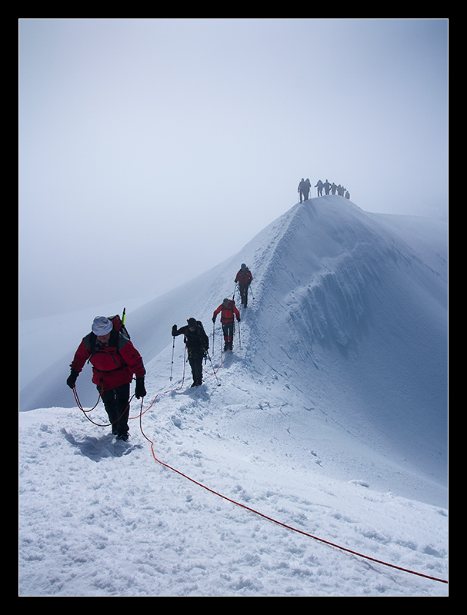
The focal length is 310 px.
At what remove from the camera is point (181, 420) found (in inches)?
291

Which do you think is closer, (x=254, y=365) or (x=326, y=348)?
(x=254, y=365)

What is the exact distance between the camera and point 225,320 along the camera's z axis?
1182 centimetres

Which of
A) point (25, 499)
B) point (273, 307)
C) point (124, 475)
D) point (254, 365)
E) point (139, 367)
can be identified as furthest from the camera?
point (273, 307)

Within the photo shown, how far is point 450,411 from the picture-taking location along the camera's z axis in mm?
5082

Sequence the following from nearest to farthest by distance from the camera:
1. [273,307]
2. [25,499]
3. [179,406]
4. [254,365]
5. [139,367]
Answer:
[25,499] → [139,367] → [179,406] → [254,365] → [273,307]

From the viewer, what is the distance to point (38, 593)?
2.66m

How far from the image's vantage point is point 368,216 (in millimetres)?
32594

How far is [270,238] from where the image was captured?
21875 millimetres

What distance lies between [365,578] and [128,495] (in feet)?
9.05

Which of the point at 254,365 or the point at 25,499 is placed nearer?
the point at 25,499

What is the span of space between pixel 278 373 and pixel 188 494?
8.98 metres

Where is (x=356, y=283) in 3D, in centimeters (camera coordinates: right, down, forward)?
(824, -162, 2089)

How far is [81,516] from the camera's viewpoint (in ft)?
11.4

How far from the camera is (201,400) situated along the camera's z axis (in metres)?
8.87

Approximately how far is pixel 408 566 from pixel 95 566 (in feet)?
10.3

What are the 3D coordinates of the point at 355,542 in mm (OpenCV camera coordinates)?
(1372, 2636, 3498)

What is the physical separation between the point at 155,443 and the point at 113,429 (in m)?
0.82

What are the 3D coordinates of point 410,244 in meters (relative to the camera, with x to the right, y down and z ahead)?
(18.44, -6.53, 32.50)

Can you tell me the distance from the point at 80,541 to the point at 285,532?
2.16 m

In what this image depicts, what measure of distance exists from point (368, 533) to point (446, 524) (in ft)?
8.30

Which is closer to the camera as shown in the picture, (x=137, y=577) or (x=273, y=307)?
(x=137, y=577)

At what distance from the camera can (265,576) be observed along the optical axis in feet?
9.58
